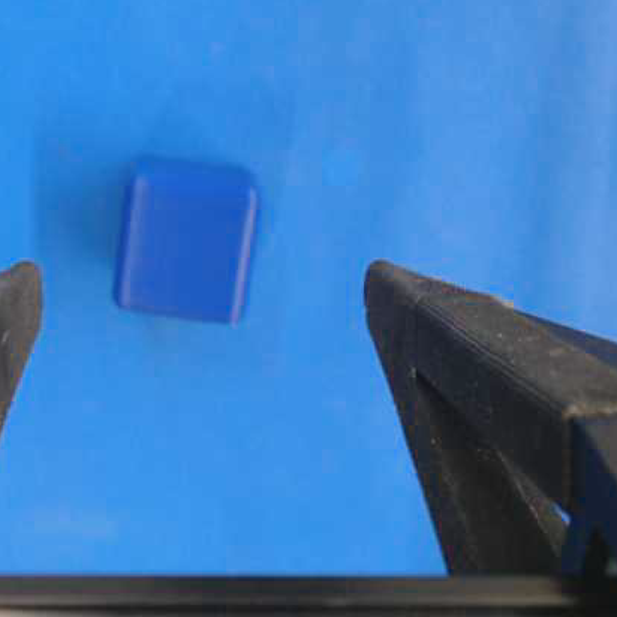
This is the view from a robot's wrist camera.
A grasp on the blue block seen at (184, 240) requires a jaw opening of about 3.8 cm.
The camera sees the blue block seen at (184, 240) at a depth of 27.6 cm.
